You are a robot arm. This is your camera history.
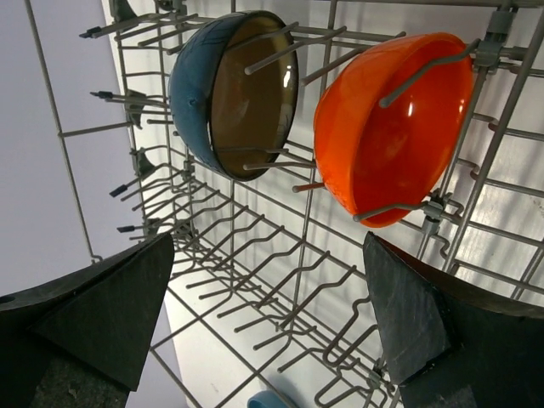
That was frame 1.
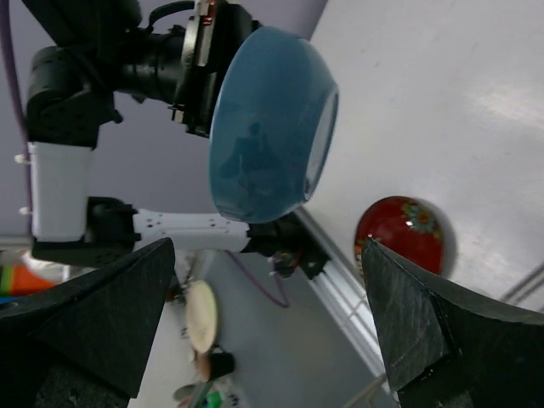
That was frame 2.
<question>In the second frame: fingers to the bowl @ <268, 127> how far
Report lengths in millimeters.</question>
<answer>52 mm</answer>
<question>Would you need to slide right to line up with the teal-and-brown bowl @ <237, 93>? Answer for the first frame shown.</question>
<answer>No</answer>
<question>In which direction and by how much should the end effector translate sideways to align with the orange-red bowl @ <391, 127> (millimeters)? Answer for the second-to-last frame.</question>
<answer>Right: 80 mm</answer>
